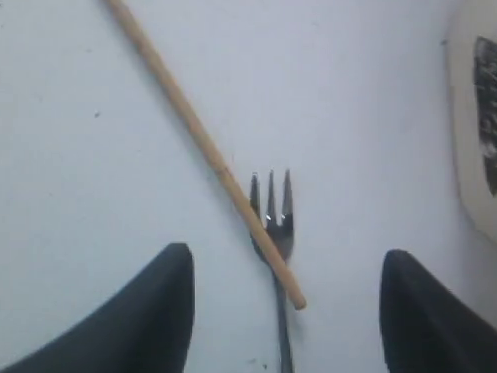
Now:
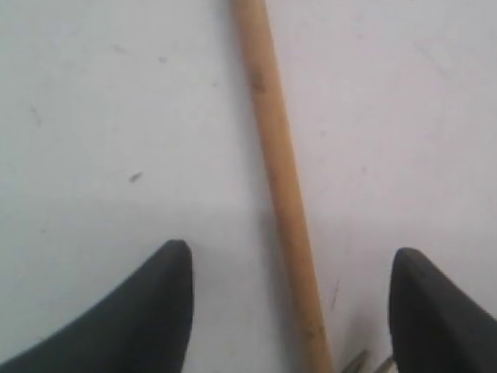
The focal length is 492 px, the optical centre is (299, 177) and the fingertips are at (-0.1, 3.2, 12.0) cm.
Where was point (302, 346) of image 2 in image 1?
[220, 183]
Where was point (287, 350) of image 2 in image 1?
[220, 203]
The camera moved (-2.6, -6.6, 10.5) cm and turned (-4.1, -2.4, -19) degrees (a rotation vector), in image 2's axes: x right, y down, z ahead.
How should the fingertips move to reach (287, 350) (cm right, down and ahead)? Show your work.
Same point in image 1: (220, 203)
Lens distortion: small
Without the rotation = (220, 203) rotated by (4.1, 2.4, 19) degrees = (242, 145)
Shift in y = 145 - 350 = -205 px
Pixels from centre = 145 - 177 = -32 px
Depth = (focal length · move down - pixels from centre · move ahead) / shift = (492 · (-6.6) - (-32) · 10.5) / (-205) = (-3247.2 - (-336)) / (-205) = -2911.2 / (-205) = 14.2 cm
Right of the camera = (x - centre x) · depth / focal length = (287 - 299) · 14.2 / 492 = -0.3 cm
Down from the camera = (y - centre y) · depth / focal length = (350 - 177) · 14.2 / 492 = 5.0 cm
Offset = (right, down, depth) - fingertips = (-0.3, 5.0, 14.2) - (-0.1, 3.2, 12.0) = (-0.2, 1.8, 2.2) cm
Between the fingers? no
